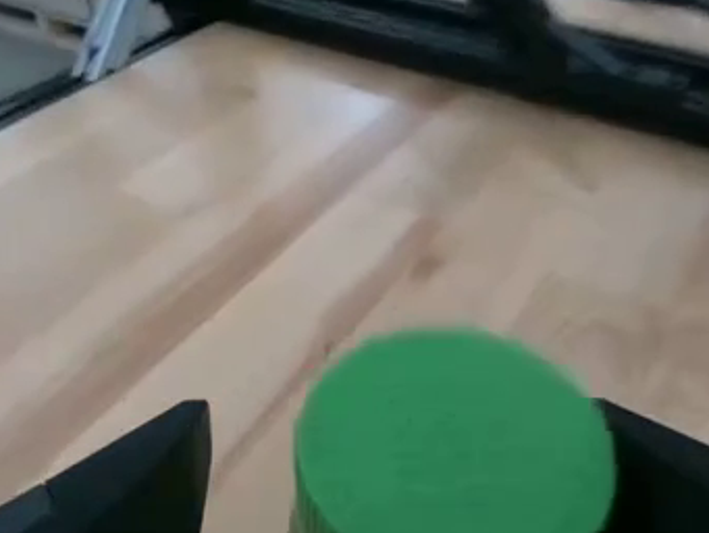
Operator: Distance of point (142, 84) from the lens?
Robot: 0.392m
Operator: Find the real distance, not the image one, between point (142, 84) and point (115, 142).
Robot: 0.068m
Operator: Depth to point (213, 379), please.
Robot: 0.221m
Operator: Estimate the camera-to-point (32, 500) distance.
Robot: 0.067m
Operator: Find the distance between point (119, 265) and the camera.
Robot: 0.266m
